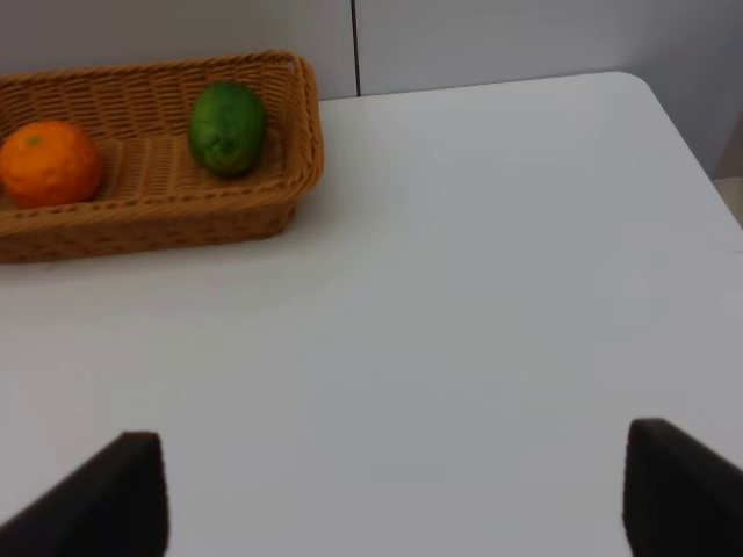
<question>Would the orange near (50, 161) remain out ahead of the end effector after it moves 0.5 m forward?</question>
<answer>no</answer>
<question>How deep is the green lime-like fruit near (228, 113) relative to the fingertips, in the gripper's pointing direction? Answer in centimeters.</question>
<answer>around 40.0 cm</answer>
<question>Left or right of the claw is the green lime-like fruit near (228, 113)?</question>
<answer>left</answer>
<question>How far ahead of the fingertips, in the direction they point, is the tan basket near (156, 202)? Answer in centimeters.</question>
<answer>around 33.3 cm</answer>
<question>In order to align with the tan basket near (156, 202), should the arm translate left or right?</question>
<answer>left</answer>
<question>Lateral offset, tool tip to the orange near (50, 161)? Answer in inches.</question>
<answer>left: 8.7 in</answer>
